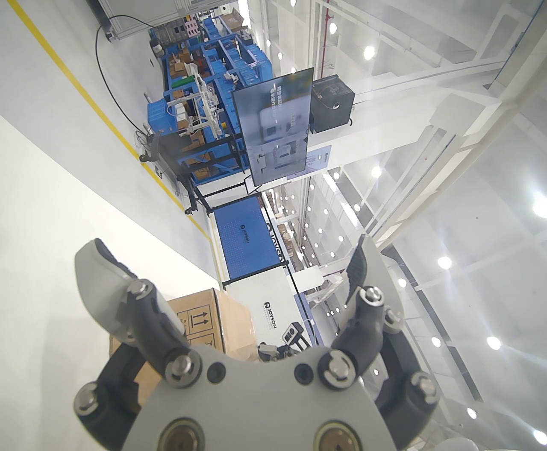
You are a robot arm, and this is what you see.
Prompt: Please report the distance between the lens and the surface at <227, 18>. Tell me briefly.
Response: The surface at <227, 18> sits about 4.21 meters away.

Prompt: Please report the distance between the lens and the surface at <398, 251>. Tell me briefly.
Response: The surface at <398, 251> sits about 5.62 meters away.

Prompt: Please report the distance between the lens and the surface at <147, 73>. Tell me briefly.
Response: The surface at <147, 73> sits about 3.06 meters away.

Prompt: Please report the distance between the lens and the surface at <100, 311>. Tell me briefly.
Response: The surface at <100, 311> sits about 0.07 meters away.

Prompt: Please report the distance between the lens and the surface at <414, 200>. Tell me briefly.
Response: The surface at <414, 200> sits about 4.36 meters away.

Prompt: Please report the distance between the lens and the surface at <311, 287>. Tell me briefly.
Response: The surface at <311, 287> sits about 5.65 meters away.

Prompt: How far back from the lens is the surface at <270, 252>? Tell me briefly.
Response: It's about 3.53 meters away.

